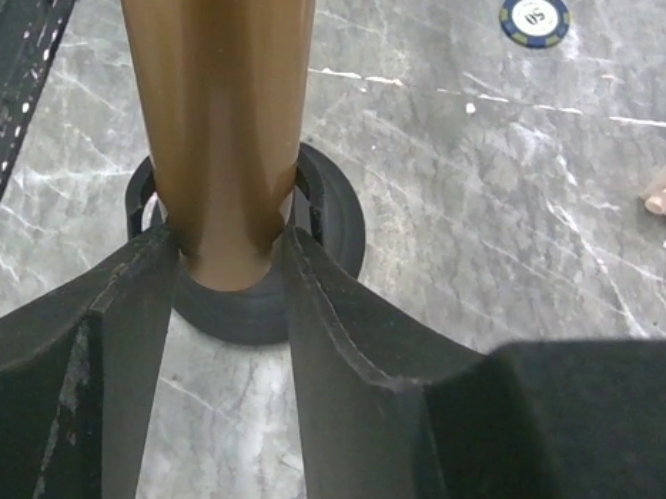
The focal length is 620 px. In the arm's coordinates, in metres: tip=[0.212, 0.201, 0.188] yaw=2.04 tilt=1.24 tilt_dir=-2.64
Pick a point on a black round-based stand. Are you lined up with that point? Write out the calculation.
Black round-based stand: at (240, 318)
Spot straight below the gripper: (221, 244)
Gap right in the picture ≈ -0.014 m (as if seen from straight overhead; perspective puts the point's pixel right of the landing spot)
Gap up in the picture ≈ 0.006 m (as if seen from straight overhead; perspective puts the point's pixel below the landing spot)
Picture right, in the arm's axes = (cos(yaw), sin(yaw)) = (cos(2.04), sin(2.04)) = (-0.452, 0.892)
Picture up, in the arm's axes = (-sin(yaw), cos(yaw)) = (-0.892, -0.452)
Move = gap right × picture right + gap up × picture up = -0.014 × (-0.452, 0.892) + 0.006 × (-0.892, -0.452) = (0.001, -0.015) m
New position = tip + move = (0.212, 0.201) + (0.001, -0.015) = (0.213, 0.186) m
Length of the move = √(0.001² + (-0.015)²) = 0.015 m
Lined up (within 0.02 m)? 0.015 < 0.02, so yes
